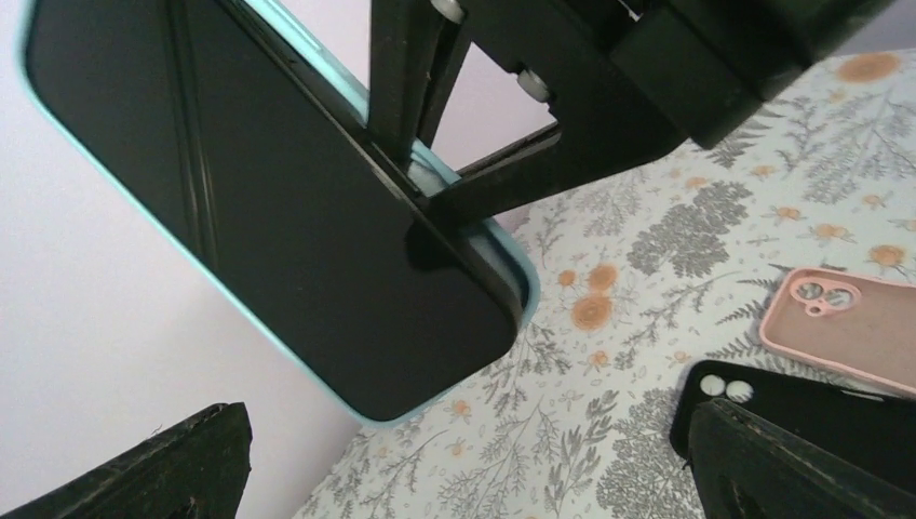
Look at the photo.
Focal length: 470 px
Which way — left or right — should the gripper slide to line up with the pink-edged phone seen at (x=837, y=323)?
Answer:
right
Does the blue-edged phone seen at (x=192, y=89) appear to the left or to the right of the pink-edged phone seen at (x=837, y=323) in the frame?
Answer:
left
If the robot picked up the pink-edged phone seen at (x=837, y=323) and set it down at the blue-edged phone seen at (x=192, y=89), would the object move farther from the camera or closer to the camera?
Answer:
closer
Moving the pink-edged phone seen at (x=837, y=323) toward the blue-edged phone seen at (x=192, y=89): up or down, as seen in the picture?
Answer:
up
